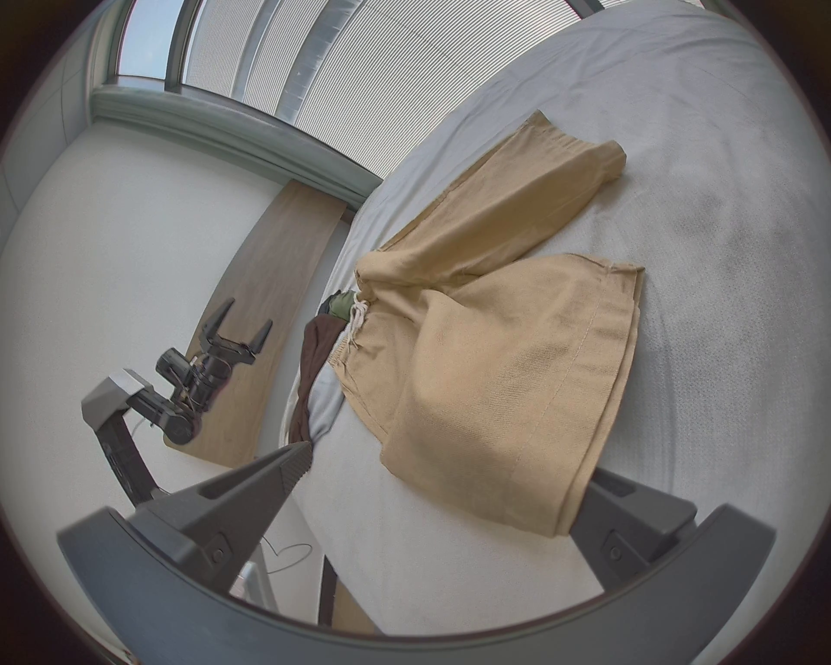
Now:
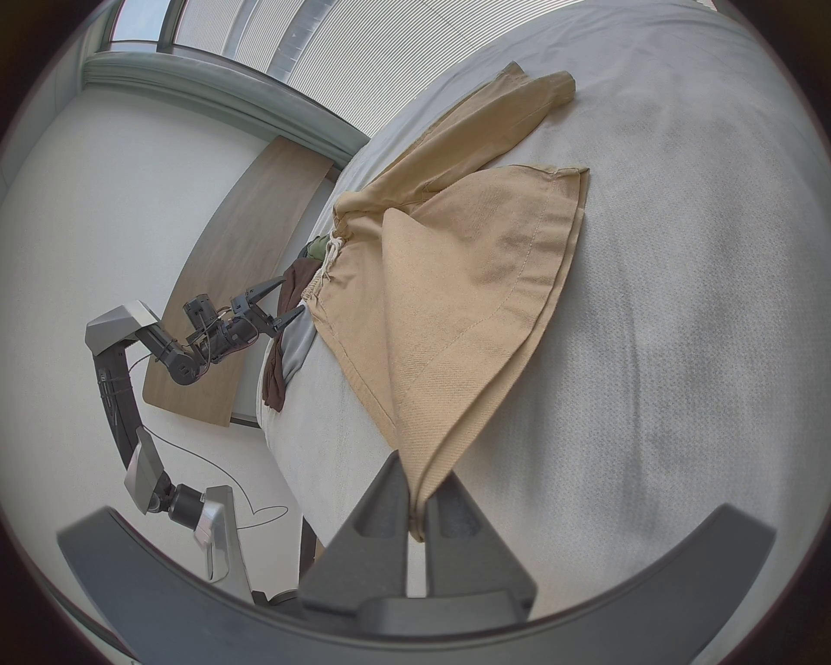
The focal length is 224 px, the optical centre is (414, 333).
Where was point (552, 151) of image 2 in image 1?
[604, 248]
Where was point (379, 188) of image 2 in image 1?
[409, 265]
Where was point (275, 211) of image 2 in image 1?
[292, 256]
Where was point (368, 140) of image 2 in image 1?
[380, 182]
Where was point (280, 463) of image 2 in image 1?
[310, 522]
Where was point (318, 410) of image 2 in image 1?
[355, 485]
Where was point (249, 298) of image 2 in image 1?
moved
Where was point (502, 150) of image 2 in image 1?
[545, 236]
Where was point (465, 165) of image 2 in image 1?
[505, 251]
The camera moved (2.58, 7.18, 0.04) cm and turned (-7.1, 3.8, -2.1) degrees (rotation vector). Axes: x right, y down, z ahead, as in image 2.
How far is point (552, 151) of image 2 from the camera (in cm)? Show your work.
Same point in image 1: (604, 248)
Lens distortion: too large to triangulate
Depth ≈ 13.2 cm
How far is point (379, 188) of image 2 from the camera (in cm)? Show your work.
Same point in image 1: (409, 265)
Lens distortion: too large to triangulate
Depth ≈ 26.6 cm
